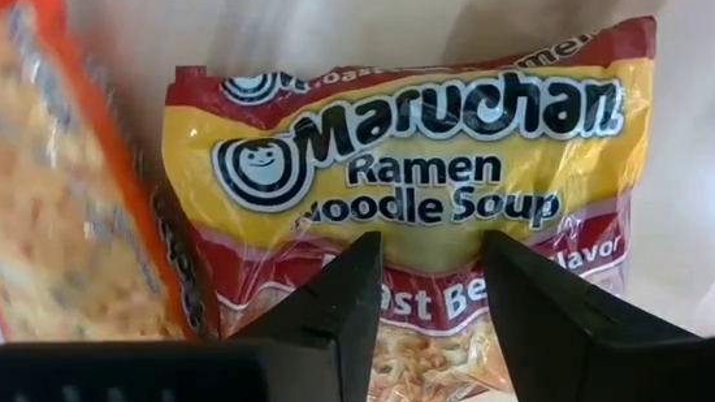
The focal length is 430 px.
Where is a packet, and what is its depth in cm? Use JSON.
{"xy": [432, 154], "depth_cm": 9.7}
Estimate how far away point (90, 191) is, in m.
0.101
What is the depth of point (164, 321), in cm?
11.2
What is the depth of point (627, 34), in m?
0.101
